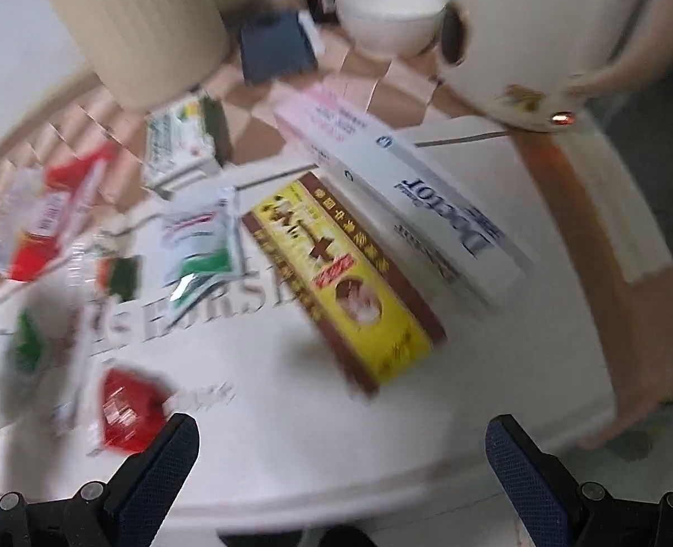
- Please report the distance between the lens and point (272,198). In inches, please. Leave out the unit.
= 9.3
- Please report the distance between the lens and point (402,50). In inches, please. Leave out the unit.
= 10.8
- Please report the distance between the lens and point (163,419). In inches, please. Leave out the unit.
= 7.5
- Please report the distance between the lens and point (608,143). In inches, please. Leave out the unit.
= 9.5
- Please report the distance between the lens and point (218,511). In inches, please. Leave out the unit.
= 6.5
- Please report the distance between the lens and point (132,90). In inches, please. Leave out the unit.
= 10.7
